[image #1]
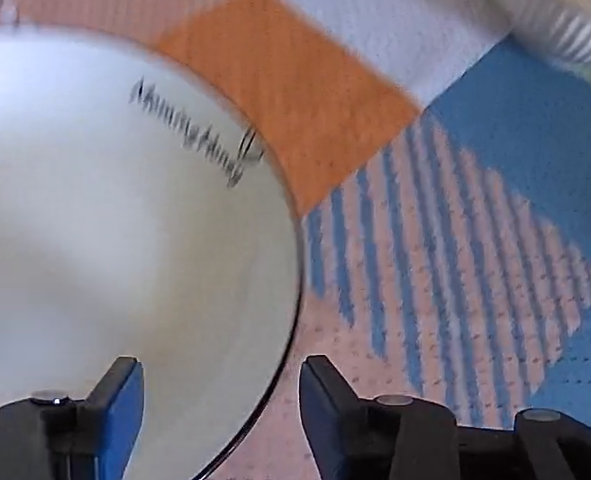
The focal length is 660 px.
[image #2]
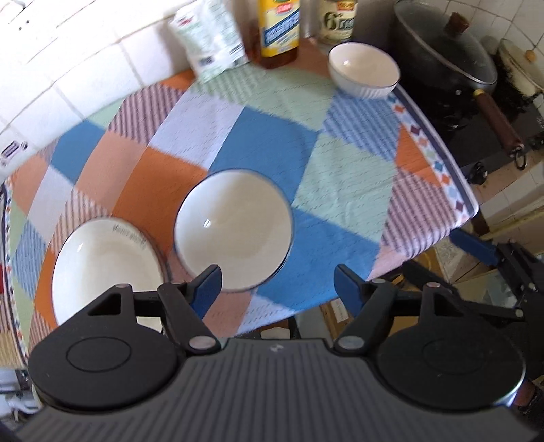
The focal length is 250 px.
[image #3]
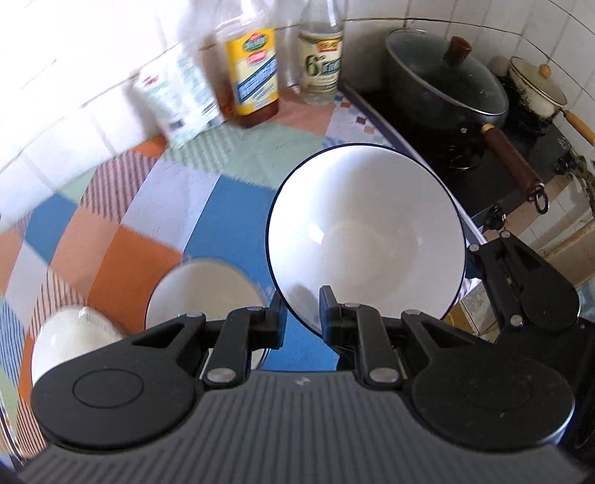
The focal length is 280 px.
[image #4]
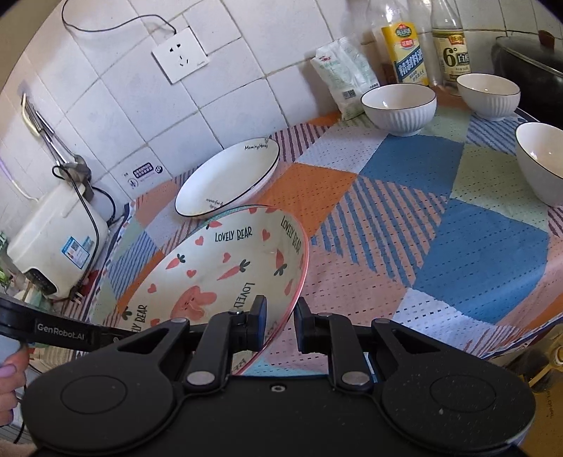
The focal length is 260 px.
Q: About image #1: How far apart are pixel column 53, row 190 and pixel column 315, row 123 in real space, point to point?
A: About 0.127 meters.
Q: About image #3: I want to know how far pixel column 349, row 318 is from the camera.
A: I'd estimate 0.101 meters.
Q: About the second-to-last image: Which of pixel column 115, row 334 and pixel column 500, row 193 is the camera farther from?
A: Pixel column 500, row 193 lies farther out.
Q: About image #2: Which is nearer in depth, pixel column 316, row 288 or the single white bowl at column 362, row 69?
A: Should be pixel column 316, row 288.
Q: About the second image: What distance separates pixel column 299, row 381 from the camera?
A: Maybe 0.047 meters.
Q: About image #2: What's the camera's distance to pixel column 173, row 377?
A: Close to 0.046 meters.
